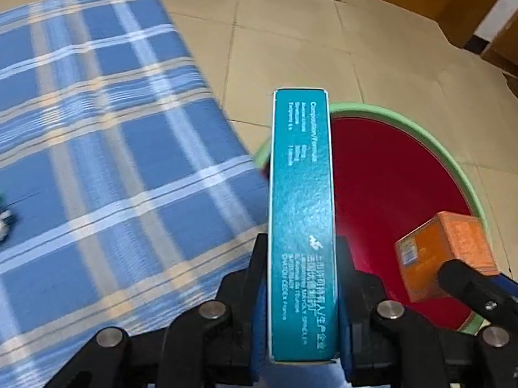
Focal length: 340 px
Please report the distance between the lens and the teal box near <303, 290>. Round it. 9 centimetres
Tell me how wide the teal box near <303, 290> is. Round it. 2 centimetres
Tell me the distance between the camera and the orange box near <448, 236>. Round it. 18 centimetres
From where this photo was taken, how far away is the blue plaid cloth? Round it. 20 centimetres
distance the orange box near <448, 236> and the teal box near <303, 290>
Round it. 12 centimetres
